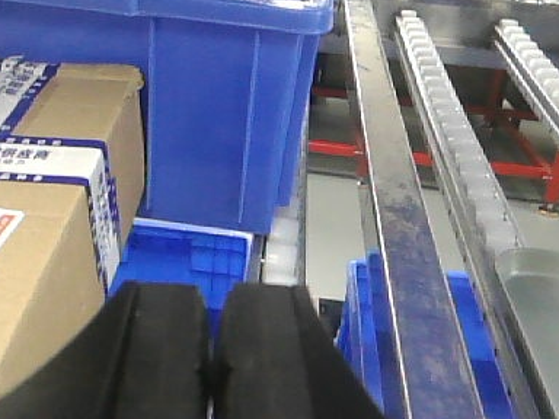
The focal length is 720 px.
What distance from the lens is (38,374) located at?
8.5 centimetres

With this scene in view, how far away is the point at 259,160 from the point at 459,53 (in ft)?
2.334

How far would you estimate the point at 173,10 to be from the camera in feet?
1.370

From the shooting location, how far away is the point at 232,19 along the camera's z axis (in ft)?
1.370

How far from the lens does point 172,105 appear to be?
0.456 m

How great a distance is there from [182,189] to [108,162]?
107 mm

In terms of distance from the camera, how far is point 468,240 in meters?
0.594

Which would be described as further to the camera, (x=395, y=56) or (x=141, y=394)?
(x=395, y=56)

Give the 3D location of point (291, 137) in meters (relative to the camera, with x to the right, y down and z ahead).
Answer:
(0.008, -0.049, 0.492)

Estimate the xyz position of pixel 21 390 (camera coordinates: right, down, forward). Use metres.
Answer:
(-0.030, 0.021, 0.081)

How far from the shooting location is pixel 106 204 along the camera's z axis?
39.1 cm

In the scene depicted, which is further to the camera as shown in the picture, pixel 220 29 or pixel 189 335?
pixel 220 29

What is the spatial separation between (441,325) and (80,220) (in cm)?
21.4

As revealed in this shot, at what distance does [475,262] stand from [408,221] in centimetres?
7.8

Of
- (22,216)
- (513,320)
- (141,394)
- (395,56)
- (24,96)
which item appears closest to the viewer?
(141,394)

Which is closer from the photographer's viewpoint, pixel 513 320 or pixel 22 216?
pixel 22 216

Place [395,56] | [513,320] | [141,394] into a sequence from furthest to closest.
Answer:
[395,56], [513,320], [141,394]

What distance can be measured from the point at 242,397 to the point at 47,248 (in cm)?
23.6

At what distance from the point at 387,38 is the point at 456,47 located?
0.103 metres

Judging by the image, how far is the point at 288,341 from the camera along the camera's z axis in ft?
0.331

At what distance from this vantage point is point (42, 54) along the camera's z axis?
1.467 feet

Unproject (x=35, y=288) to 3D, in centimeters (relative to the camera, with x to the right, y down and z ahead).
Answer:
(-9.8, 3.2, 28.4)

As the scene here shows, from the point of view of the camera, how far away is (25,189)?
33.8 centimetres
